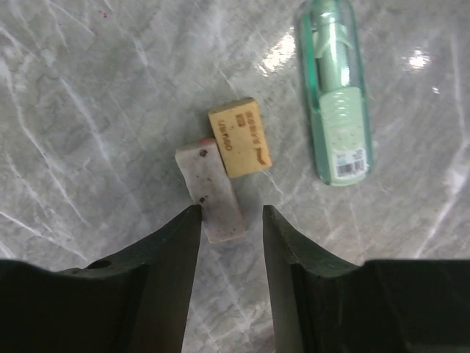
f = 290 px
What's nearer the fingertips, the pale speckled rectangular eraser @ (209, 193) or the yellow rectangular eraser @ (239, 138)? Tell me briefly. The pale speckled rectangular eraser is closer.
